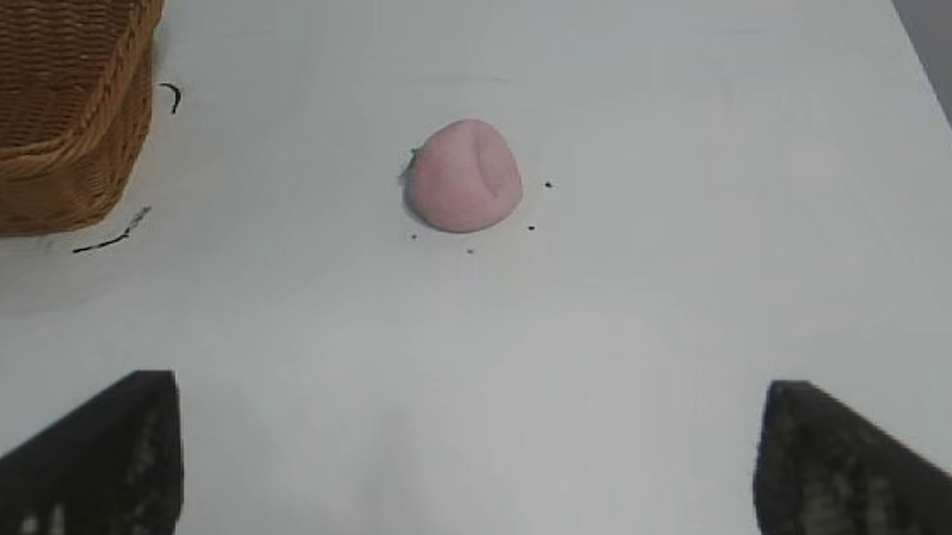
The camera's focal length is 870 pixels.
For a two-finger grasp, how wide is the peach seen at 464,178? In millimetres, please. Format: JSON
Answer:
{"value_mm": 68}
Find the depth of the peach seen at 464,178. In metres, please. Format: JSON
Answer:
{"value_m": 0.470}
